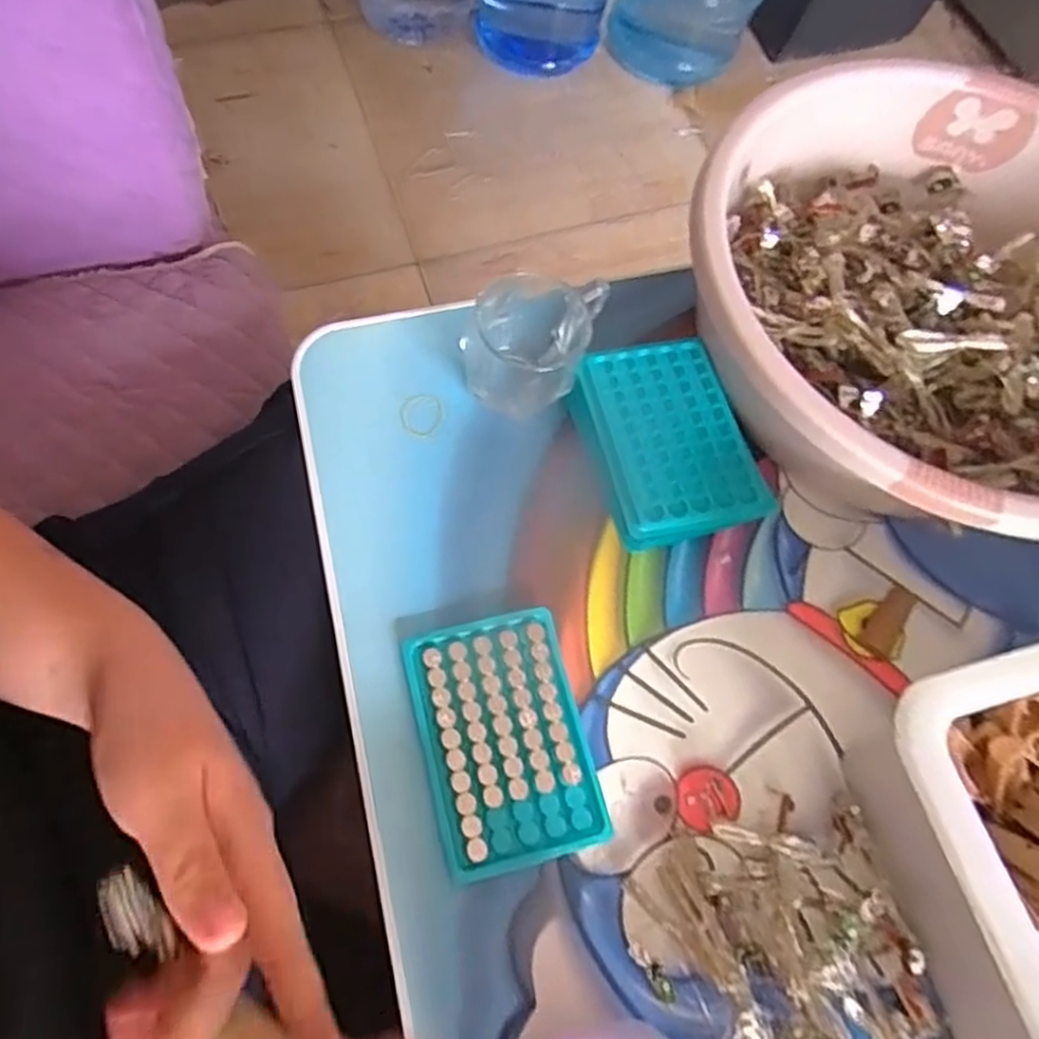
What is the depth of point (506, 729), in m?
0.423
